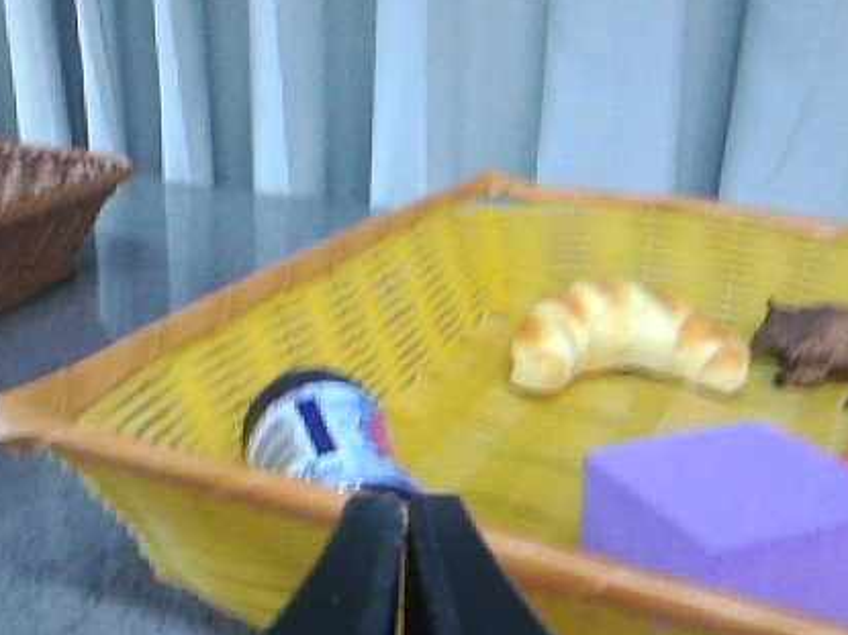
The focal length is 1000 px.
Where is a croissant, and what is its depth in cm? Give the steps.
Position in the image: (607, 325)
Edges: (515, 336), (736, 336)
Apparent size = 736 - 515 = 221 px
Actual size ≈ 10.5 cm
Depth = focal length * actual size / apparent size = 1000 * 10.5 / 221 = 47.5 cm
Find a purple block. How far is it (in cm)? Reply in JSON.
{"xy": [740, 509], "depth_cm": 25.4}
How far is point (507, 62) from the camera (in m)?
0.76
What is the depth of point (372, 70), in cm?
80.0
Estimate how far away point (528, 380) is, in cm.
45.4
